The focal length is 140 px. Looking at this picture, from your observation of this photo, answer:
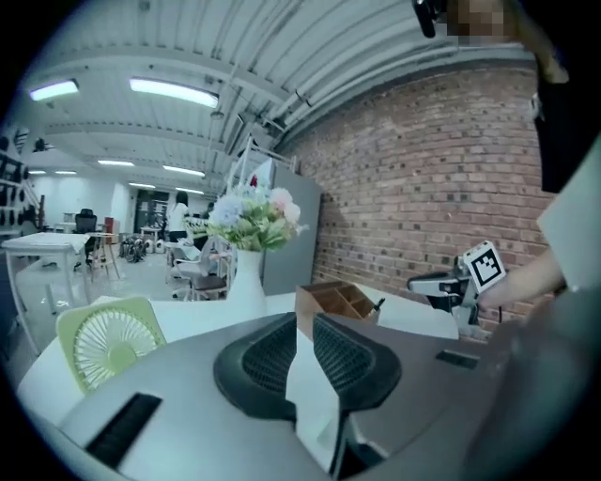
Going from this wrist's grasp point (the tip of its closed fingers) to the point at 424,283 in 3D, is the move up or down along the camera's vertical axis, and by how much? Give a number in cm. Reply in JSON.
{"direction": "down", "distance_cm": 3.1}

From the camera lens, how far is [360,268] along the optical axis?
3.311 ft

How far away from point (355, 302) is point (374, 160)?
1.073 meters

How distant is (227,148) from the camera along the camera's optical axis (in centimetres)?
231.2

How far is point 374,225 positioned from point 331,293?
754 millimetres

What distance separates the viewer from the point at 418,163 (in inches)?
27.62

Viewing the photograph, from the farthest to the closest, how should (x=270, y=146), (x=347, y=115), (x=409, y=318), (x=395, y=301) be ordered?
1. (x=270, y=146)
2. (x=347, y=115)
3. (x=395, y=301)
4. (x=409, y=318)

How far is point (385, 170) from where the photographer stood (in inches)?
34.71

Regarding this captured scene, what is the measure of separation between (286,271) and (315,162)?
47.34 inches

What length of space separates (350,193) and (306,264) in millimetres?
722

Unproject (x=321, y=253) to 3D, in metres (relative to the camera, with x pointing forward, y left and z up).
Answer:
(1.319, -0.172, -0.103)

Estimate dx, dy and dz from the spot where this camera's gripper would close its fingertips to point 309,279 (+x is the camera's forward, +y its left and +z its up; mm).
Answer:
(1184, -49, -294)

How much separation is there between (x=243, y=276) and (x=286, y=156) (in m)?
2.170

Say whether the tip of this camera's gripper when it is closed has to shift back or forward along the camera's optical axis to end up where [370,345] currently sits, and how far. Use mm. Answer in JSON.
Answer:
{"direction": "back", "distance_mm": 52}

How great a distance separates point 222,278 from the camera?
5.032 feet

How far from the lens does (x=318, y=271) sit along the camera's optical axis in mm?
1325

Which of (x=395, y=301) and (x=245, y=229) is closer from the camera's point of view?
(x=245, y=229)

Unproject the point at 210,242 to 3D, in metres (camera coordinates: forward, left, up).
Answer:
(1.714, 1.241, -0.008)

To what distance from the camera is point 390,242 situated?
33.57 inches

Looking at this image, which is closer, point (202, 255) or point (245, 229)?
point (245, 229)

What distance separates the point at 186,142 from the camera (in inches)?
83.99

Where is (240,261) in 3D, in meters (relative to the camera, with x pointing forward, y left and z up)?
(0.290, 0.134, -0.042)

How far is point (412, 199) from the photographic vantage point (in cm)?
74.5

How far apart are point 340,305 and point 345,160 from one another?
4.088ft

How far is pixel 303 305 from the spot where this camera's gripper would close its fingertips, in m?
0.258

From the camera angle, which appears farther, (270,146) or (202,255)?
(270,146)

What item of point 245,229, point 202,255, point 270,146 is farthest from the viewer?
point 270,146
